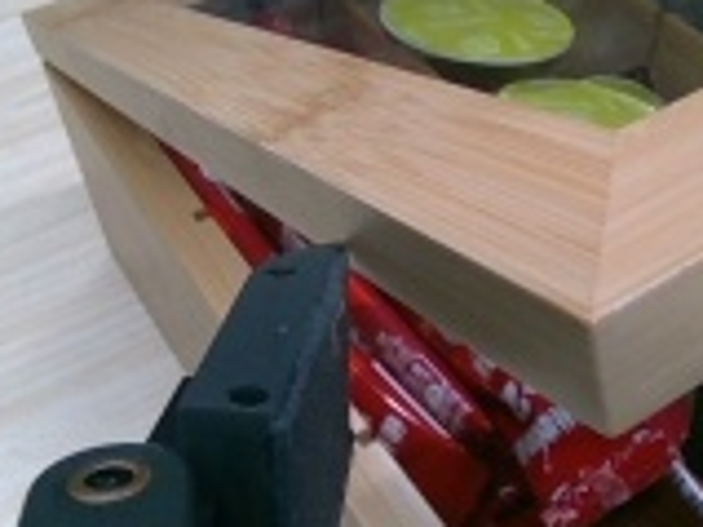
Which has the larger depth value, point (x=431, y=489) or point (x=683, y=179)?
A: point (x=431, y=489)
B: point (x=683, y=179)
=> A
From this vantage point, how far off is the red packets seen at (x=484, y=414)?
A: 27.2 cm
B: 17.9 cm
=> B
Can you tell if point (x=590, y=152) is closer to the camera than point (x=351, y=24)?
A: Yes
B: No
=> A
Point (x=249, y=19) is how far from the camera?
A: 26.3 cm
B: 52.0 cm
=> A
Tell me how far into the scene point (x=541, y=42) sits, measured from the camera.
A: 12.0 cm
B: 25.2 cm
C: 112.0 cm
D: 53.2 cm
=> B
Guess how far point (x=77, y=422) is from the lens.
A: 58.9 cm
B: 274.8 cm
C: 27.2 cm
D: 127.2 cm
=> C
